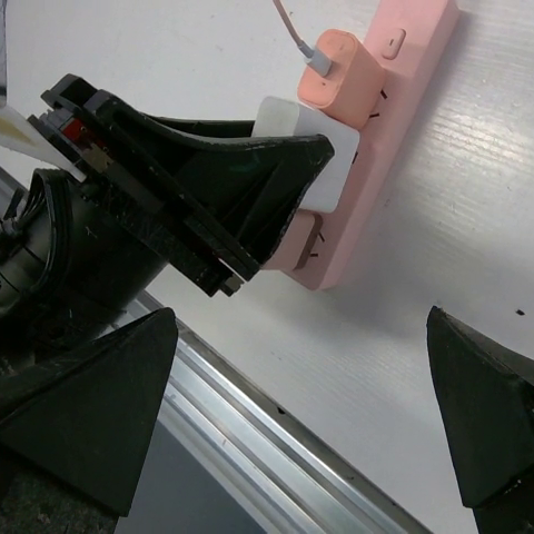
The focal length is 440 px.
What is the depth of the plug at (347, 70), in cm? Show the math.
Real span ≈ 4.0 cm
Endpoints: (326, 113), (361, 44)
Apparent span = √((361 - 326)² + (113 - 44)²) = 77 px
Depth = focal length · real span / apparent span = 440 · 4.0 / 77 = 22.9 cm
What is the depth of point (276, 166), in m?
0.213
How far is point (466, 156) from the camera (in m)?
0.269
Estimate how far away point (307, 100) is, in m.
0.248
